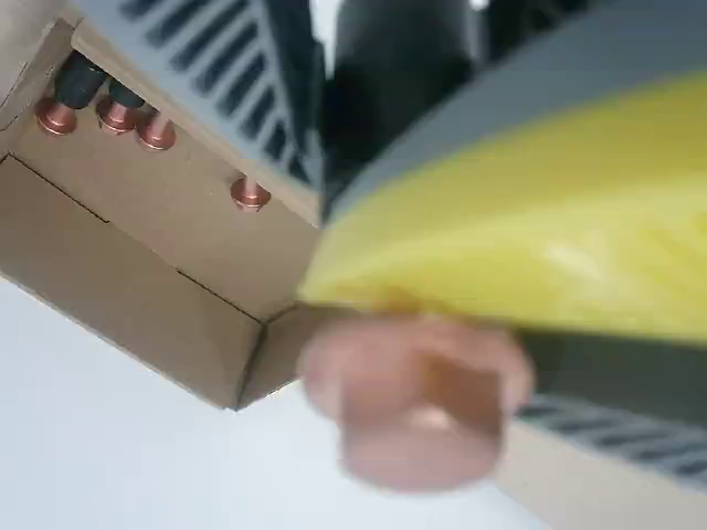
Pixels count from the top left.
Q1. What's the depth to the black cylindrical sleeve at column 397, row 65 (inches)? Roughly is fine.
A1. 4 in

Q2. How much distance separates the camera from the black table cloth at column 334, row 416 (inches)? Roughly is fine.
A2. not in frame

Q3. the depth at the surface at column 414, row 91 (inches)? Roughly is fine.
A3. 4 in

